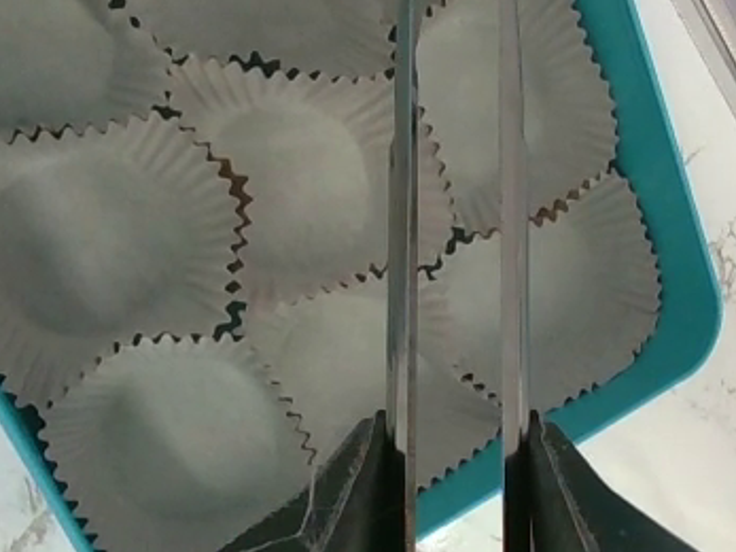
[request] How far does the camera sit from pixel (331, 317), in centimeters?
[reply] The camera is separated from pixel (331, 317) by 22.9cm.
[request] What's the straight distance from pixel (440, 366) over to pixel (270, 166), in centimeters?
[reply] The distance from pixel (440, 366) to pixel (270, 166) is 7.5cm.
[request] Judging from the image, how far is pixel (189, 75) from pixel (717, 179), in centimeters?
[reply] The straight-line distance between pixel (189, 75) and pixel (717, 179) is 19.7cm.
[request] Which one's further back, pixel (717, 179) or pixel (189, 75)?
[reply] Between pixel (717, 179) and pixel (189, 75), the greater distance from the camera belongs to pixel (717, 179).
